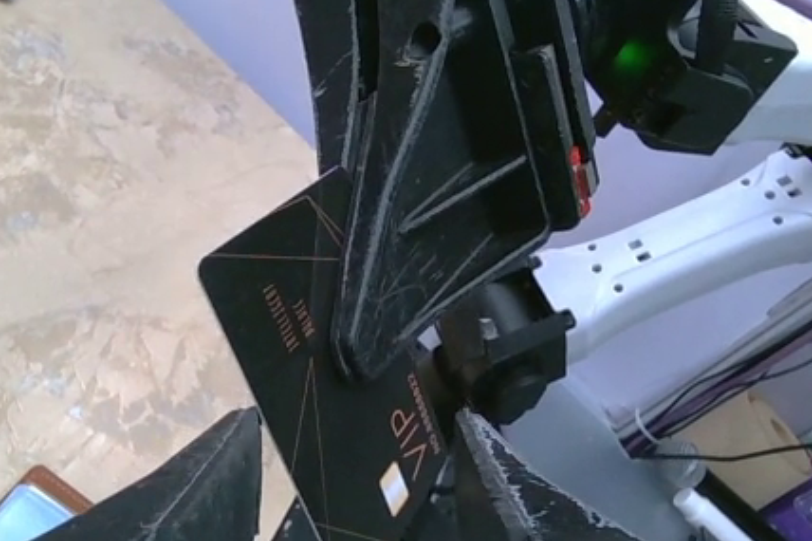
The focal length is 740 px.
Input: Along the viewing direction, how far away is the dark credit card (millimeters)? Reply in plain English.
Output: Close to 166 mm.
